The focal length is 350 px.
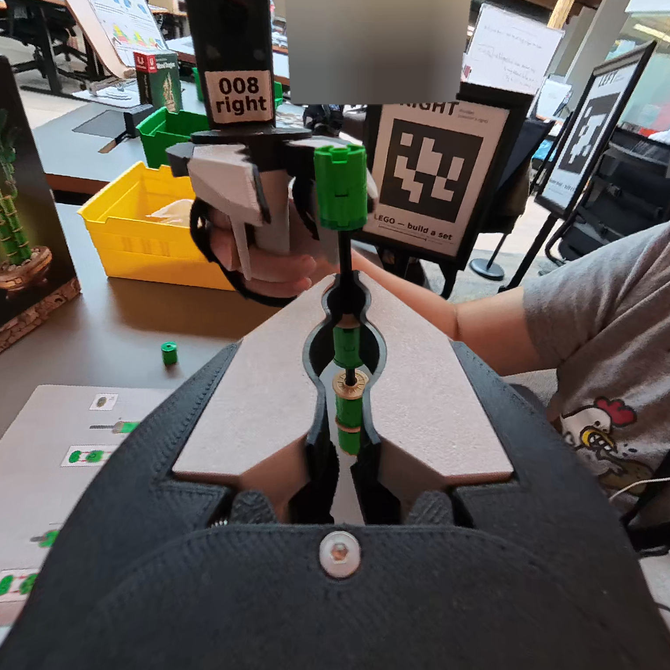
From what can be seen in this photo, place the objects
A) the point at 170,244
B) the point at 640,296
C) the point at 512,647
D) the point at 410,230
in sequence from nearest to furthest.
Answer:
the point at 512,647 < the point at 640,296 < the point at 170,244 < the point at 410,230

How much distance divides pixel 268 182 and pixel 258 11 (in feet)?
0.30

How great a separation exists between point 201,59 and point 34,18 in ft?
15.04

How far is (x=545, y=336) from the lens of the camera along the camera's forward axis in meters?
0.37

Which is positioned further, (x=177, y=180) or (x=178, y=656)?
(x=177, y=180)

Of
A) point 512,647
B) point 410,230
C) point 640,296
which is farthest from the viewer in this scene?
point 410,230

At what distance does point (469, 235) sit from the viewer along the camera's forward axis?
2.111 ft

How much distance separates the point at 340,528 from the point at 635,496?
38.0cm

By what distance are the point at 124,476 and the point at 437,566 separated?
5.6 centimetres

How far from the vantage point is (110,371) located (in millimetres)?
406

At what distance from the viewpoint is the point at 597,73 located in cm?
71.5

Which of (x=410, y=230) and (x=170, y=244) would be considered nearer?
(x=170, y=244)

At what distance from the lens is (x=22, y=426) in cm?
34.7

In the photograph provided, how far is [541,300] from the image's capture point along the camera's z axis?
0.36 m

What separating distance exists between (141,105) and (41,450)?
97.9 cm

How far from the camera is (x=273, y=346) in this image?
96 mm

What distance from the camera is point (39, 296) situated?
42.4 cm

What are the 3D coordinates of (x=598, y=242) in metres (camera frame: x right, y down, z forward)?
(1.256, -0.448, 1.582)

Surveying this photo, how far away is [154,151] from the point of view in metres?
0.69

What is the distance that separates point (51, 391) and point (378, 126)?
586mm

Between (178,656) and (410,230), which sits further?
(410,230)

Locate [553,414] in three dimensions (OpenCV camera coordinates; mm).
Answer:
(250, 87, 397)

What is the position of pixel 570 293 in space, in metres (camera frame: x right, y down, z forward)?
(0.242, -0.045, 0.346)
